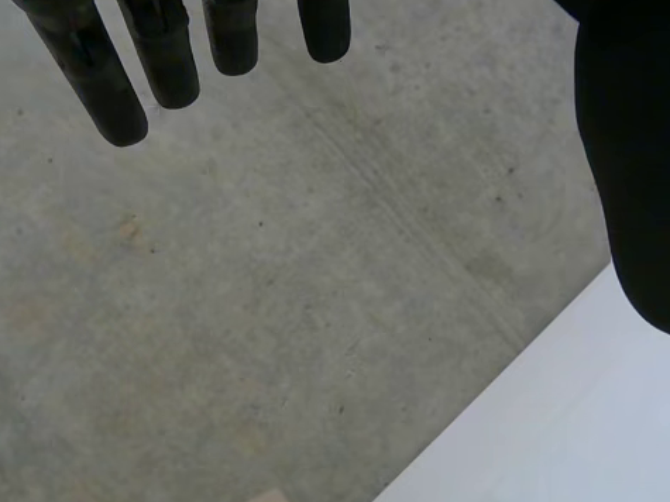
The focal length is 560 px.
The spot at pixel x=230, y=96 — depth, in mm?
Somewhere near 641mm.
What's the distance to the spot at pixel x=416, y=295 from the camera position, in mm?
The depth is 648mm.
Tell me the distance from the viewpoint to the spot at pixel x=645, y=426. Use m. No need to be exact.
Depth: 0.38m.
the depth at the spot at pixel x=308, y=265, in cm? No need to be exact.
Approximately 63cm.
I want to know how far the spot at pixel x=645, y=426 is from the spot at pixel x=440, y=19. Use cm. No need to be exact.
Close to 52cm.
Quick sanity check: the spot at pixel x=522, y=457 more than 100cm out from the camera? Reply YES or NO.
NO
